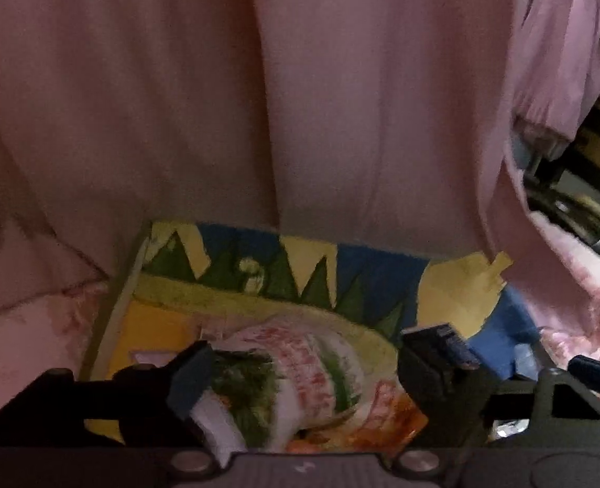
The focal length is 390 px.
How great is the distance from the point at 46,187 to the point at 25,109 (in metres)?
0.072

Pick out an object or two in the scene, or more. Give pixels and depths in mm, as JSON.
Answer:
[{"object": "colourful painted board", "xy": [220, 304], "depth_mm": 305}]

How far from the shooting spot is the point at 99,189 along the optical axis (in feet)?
0.999

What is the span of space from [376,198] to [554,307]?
244 mm

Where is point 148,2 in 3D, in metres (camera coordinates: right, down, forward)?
(-0.126, -0.199, 0.258)

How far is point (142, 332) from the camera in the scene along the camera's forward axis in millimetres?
260

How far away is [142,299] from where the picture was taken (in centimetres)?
28.6

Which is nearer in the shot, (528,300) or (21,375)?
(21,375)

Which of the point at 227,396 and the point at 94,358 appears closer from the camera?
the point at 227,396

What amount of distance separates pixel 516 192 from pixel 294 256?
260mm

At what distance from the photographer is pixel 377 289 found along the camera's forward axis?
0.362 meters

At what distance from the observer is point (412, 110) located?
1.206 ft

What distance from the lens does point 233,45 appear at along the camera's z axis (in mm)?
305

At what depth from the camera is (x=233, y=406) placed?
0.180 metres

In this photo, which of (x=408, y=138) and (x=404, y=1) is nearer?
(x=404, y=1)

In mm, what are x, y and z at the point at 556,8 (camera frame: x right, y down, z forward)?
(479, -448, 509)

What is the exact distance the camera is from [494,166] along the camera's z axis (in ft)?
1.242

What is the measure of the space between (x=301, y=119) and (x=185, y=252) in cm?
15.5
